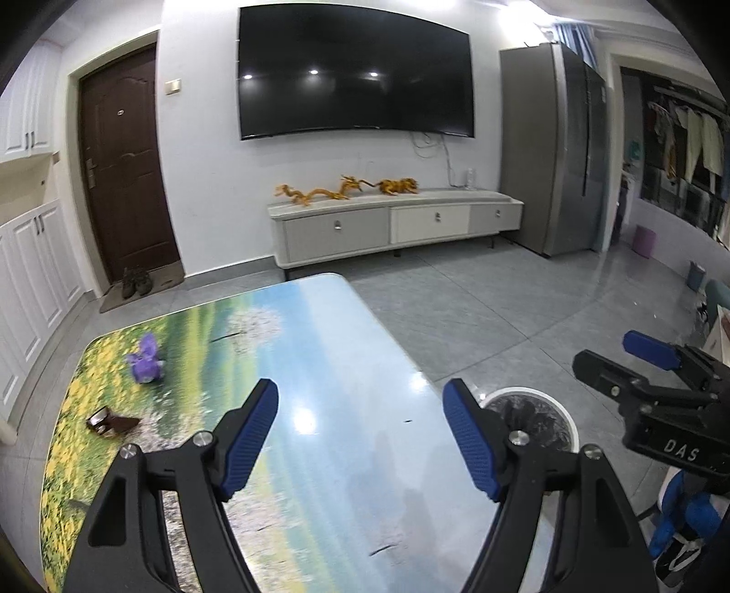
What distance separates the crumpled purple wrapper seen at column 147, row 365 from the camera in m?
From where the picture was taken, the crumpled purple wrapper seen at column 147, row 365 is about 0.29 m away.
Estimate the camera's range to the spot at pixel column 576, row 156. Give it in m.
In camera coordinates, the spot at pixel column 576, row 156 has a depth of 1.38 m.
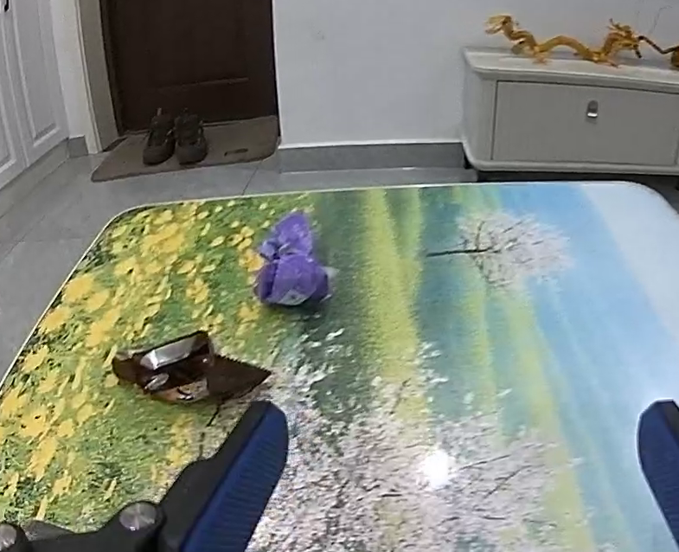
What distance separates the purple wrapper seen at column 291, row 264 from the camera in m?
From where the picture was taken, the purple wrapper seen at column 291, row 264 is about 0.35 m away.
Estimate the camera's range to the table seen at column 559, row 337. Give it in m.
In camera coordinates, the table seen at column 559, row 337 has a depth of 0.33 m.
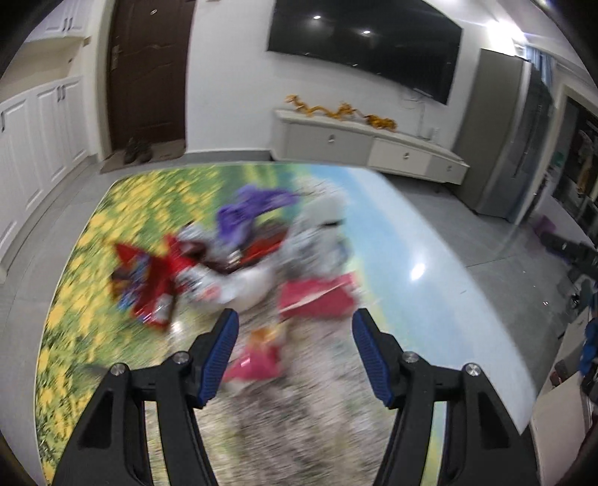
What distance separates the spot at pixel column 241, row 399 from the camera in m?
From where the picture was taken, the spot at pixel column 241, row 399 is about 0.14 m away.
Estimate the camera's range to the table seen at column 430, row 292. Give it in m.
In camera coordinates, the table seen at column 430, row 292 has a depth of 0.25 m.
